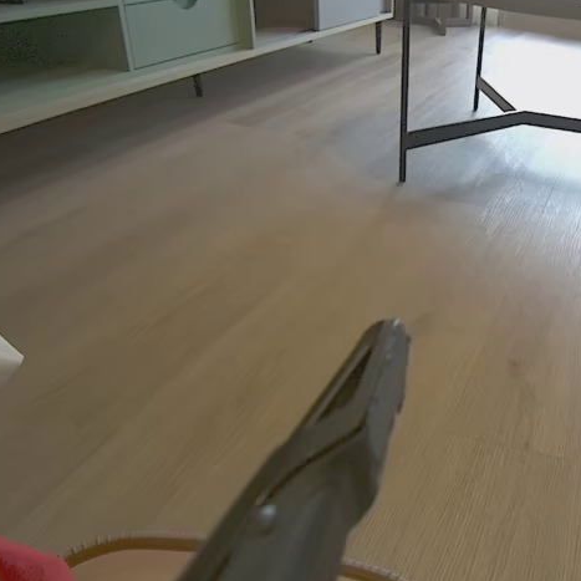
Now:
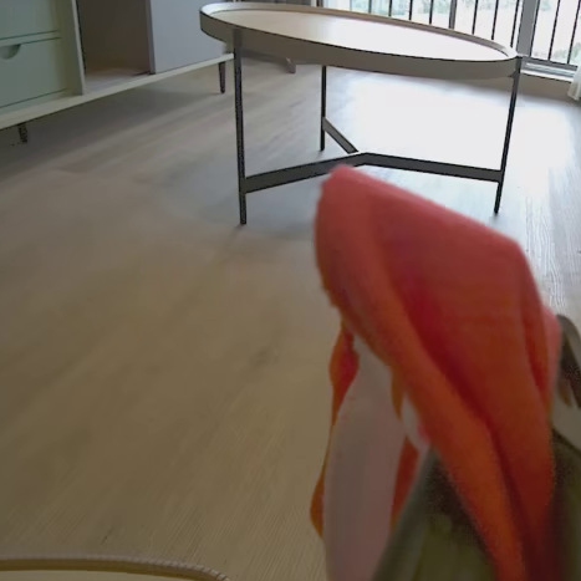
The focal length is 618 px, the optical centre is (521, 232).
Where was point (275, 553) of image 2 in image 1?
[447, 542]
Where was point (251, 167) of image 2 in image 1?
[412, 123]
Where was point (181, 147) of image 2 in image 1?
[340, 105]
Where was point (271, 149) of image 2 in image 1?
[426, 109]
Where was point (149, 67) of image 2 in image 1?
[314, 24]
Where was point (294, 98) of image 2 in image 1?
[445, 59]
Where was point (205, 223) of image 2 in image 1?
[366, 179]
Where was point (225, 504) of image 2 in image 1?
[393, 479]
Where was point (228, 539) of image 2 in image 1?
[397, 519]
